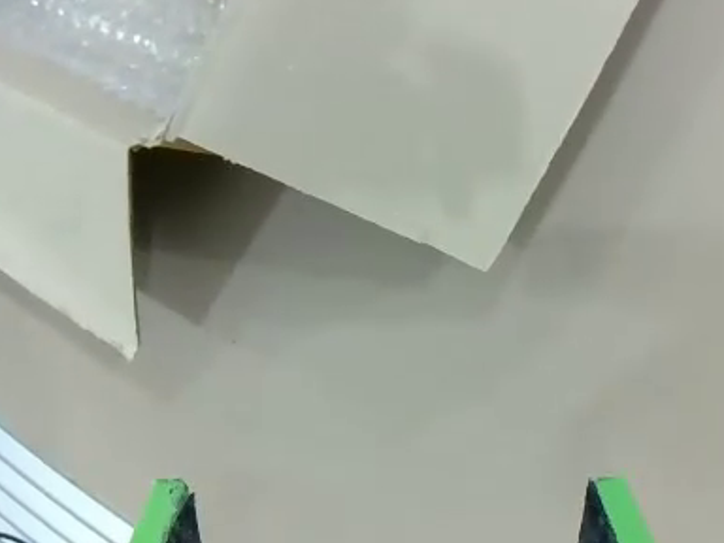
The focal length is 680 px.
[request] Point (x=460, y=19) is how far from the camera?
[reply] 22.5 cm.
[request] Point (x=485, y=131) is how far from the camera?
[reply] 24.0 cm.
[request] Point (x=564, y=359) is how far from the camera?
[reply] 28.3 cm.
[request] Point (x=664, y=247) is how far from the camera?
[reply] 26.9 cm.
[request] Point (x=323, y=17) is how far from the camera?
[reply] 21.4 cm.
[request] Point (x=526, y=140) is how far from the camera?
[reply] 24.5 cm.
